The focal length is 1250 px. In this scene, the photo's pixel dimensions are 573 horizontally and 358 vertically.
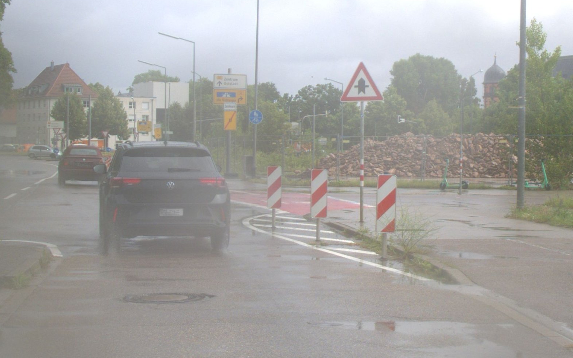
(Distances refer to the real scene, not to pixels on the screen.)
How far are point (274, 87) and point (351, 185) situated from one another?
13.1 ft

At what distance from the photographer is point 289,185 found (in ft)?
74.1

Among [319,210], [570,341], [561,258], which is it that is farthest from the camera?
[319,210]

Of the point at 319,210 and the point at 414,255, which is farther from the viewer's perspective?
the point at 319,210

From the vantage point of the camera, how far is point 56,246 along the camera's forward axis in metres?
18.4

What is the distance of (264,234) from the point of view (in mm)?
22584

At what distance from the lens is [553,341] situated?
9.62 m

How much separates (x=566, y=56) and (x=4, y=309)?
39.7 meters

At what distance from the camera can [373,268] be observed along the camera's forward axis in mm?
16257

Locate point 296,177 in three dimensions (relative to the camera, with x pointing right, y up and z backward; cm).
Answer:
(18, 3, -2264)

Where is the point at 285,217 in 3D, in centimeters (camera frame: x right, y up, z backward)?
(-2, -60, -1942)

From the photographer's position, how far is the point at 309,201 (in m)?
19.4

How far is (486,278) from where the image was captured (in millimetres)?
13725

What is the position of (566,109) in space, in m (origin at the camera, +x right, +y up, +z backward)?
(10.75, 2.65, -48.18)

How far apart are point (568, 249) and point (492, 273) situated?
1.44 m

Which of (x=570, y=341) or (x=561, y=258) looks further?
(x=561, y=258)

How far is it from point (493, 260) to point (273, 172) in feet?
24.6

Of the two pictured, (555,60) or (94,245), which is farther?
(555,60)

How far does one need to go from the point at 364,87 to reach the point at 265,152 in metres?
2.26

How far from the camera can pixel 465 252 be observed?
1624 cm

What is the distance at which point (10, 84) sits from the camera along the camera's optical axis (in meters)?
65.2

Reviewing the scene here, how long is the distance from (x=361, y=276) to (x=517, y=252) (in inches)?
79.9

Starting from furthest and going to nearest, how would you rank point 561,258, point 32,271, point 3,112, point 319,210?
1. point 3,112
2. point 319,210
3. point 561,258
4. point 32,271
